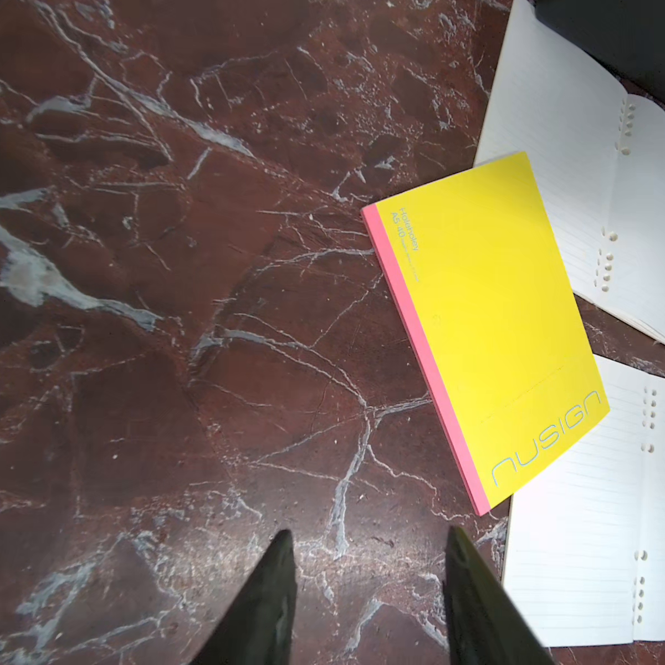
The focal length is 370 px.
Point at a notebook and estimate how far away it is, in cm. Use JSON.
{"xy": [489, 333], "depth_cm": 27.4}
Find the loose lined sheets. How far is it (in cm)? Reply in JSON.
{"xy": [587, 548], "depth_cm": 29.7}
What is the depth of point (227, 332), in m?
0.204
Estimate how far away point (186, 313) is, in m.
0.197
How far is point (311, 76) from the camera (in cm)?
23.7
